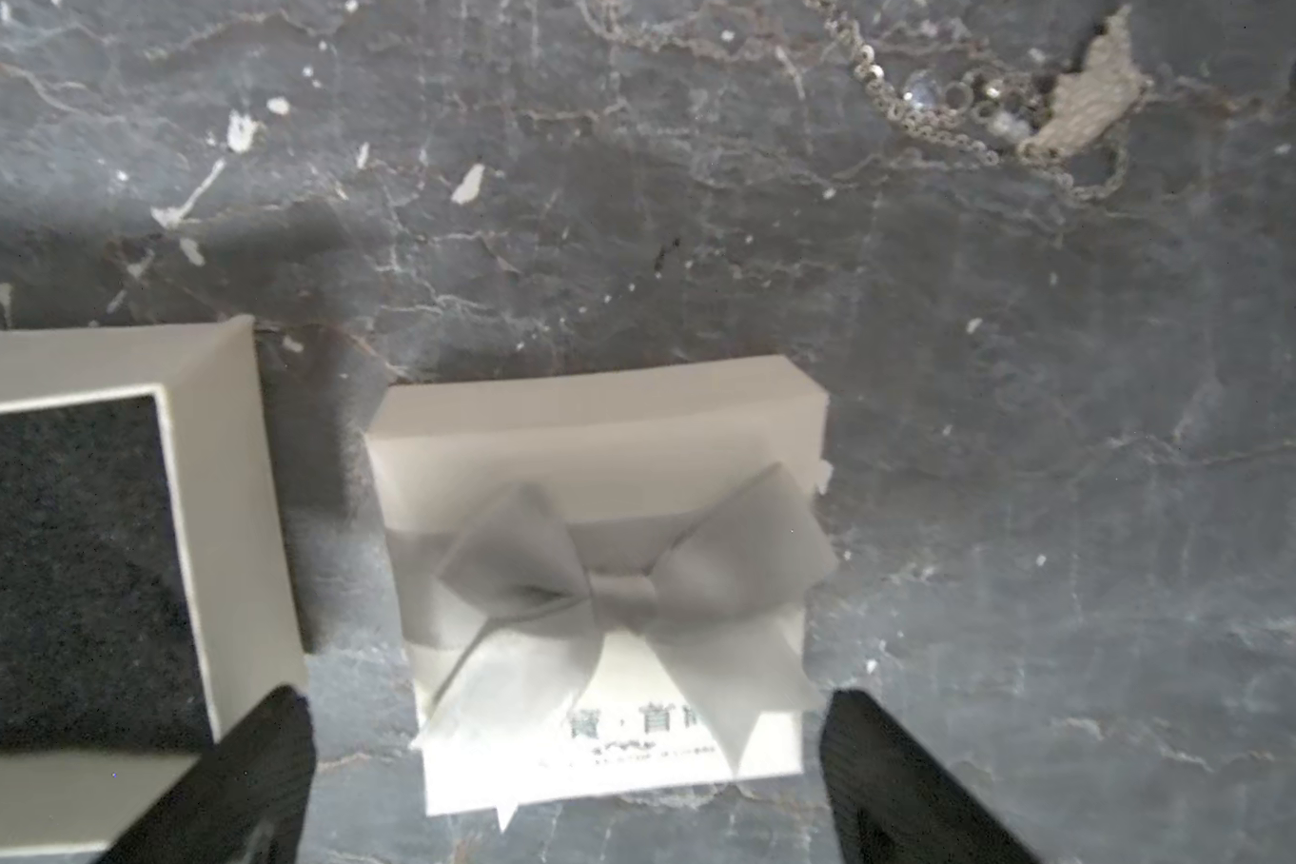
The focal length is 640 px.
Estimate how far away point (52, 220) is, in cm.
10.4
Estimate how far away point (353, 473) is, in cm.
12.0
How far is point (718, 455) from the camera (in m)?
0.102
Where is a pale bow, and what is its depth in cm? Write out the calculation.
Location: (704, 606)
Edges: (454, 595), (780, 618)
Span in the image = sqrt((780 - 454)**2 + (618 - 595)**2) = 327 px
Real span ~ 5.5 cm
Distance from the camera = focal length * real span / span in the image = 640 * 5.5 / 327 = 10.8 cm
